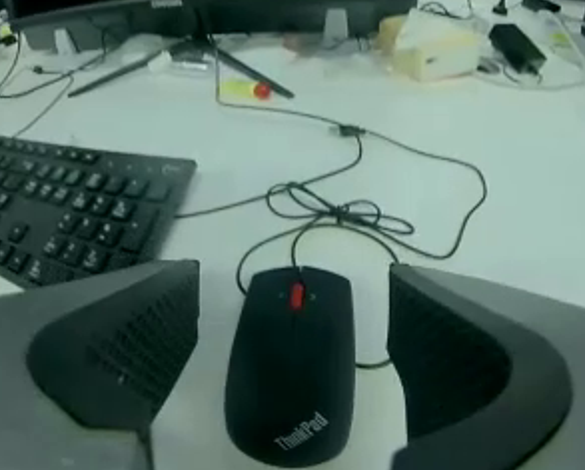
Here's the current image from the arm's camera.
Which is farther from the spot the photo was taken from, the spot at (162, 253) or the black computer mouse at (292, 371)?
The spot at (162, 253) is further away.

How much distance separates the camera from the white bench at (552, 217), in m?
Approximately 0.211 metres.

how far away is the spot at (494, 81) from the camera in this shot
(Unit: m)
The spot at (494, 81) sits about 0.322 metres away.

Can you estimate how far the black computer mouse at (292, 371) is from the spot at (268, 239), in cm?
~9.7 centimetres

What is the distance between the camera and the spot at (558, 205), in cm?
I'd estimate 21.6 centimetres.

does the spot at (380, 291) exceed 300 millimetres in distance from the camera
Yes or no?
no

